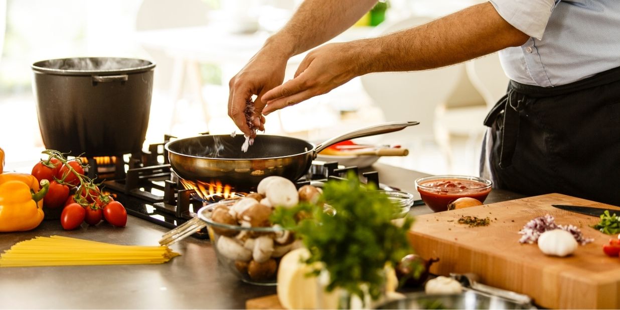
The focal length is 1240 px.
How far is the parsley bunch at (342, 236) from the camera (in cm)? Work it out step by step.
Edges: (300, 203), (376, 300)
True size ≈ 15.1 cm
Size in pixels = √((376 - 300)² + (300 - 203)²) = 123 px
Distance = focal length · true size / size in pixels = 1240 · 15.1 / 123 = 152.2 cm
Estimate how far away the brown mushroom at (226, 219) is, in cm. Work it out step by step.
Edges: (225, 205), (225, 236)
True size ≈ 4.3 cm
Size in pixels = 236 - 205 = 31 px
Distance = focal length · true size / size in pixels = 1240 · 4.3 / 31 = 172.0 cm
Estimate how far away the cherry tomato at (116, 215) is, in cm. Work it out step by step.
Edges: (114, 200), (114, 226)
True size ≈ 4.3 cm
Size in pixels = 226 - 200 = 26 px
Distance = focal length · true size / size in pixels = 1240 · 4.3 / 26 = 205.1 cm
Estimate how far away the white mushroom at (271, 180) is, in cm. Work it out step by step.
Edges: (257, 192), (282, 177)
True size ≈ 4.3 cm
Size in pixels = √((282 - 257)² + (192 - 177)²) = 29 px
Distance = focal length · true size / size in pixels = 1240 · 4.3 / 29 = 183.9 cm
